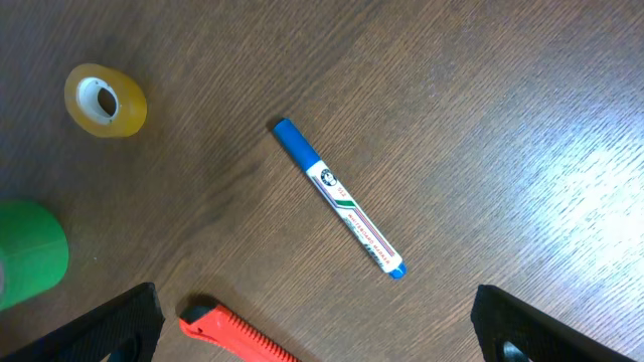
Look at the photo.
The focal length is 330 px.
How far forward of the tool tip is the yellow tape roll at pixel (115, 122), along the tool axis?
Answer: 0.169 metres.
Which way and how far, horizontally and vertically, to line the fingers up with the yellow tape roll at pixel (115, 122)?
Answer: Left by 0.156 metres, up by 0.009 metres.
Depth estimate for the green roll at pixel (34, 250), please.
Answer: 0.263 metres.
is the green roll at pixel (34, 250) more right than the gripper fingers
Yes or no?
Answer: No.
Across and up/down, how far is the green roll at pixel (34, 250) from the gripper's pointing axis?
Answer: Left by 0.232 metres, down by 0.091 metres.
